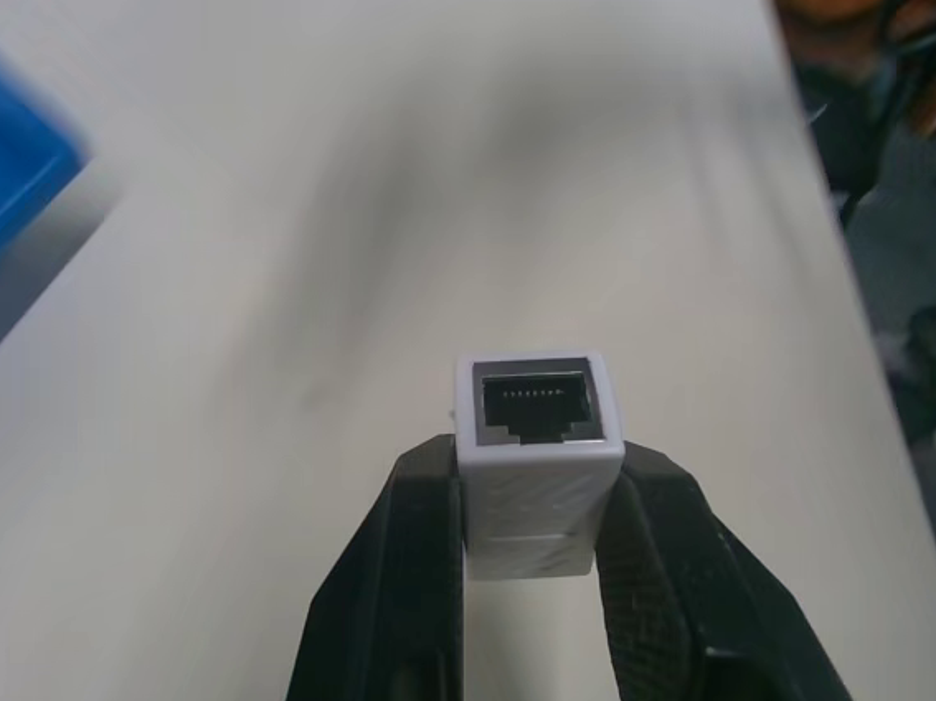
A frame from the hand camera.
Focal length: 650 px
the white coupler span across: 2.0 centimeters
